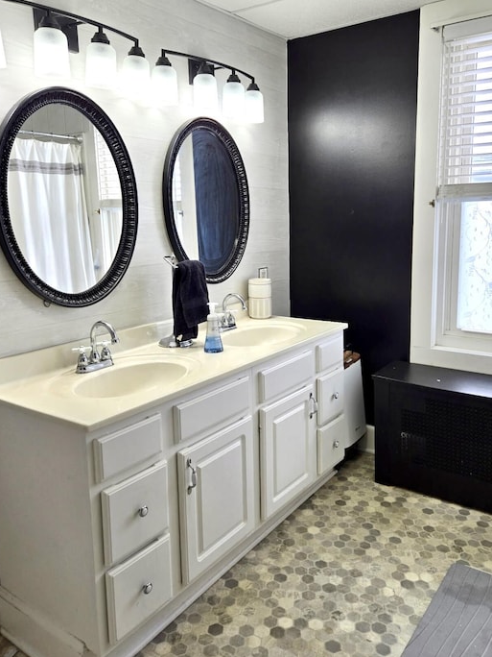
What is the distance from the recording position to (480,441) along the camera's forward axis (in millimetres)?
2466

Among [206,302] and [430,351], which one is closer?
[206,302]

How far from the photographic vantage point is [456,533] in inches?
92.8

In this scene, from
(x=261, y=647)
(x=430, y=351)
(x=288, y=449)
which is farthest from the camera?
(x=430, y=351)

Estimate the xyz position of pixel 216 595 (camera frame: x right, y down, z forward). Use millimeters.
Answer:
(-107, 978, 2063)

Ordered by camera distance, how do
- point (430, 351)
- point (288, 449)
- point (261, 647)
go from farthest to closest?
point (430, 351), point (288, 449), point (261, 647)

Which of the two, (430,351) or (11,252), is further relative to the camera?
(430,351)

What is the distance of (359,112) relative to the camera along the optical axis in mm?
2872

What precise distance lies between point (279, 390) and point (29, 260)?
1.09 meters

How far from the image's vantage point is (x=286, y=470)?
7.87ft

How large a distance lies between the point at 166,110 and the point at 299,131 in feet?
3.27

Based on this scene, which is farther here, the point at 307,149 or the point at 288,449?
the point at 307,149

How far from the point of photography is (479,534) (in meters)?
2.34

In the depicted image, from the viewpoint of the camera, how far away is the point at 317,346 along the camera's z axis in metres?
2.56

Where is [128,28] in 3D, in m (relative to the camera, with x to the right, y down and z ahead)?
(-0.47, -1.20, 2.18)

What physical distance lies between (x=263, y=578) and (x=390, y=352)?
4.58 feet

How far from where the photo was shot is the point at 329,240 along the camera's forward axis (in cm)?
311

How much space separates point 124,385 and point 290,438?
30.4 inches

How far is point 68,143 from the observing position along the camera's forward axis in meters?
2.01

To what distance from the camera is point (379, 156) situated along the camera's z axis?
285 centimetres

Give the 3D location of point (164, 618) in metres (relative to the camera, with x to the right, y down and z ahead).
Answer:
(-0.28, 0.98, 1.92)

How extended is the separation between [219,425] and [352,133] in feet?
5.90

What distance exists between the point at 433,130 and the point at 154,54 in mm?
1364
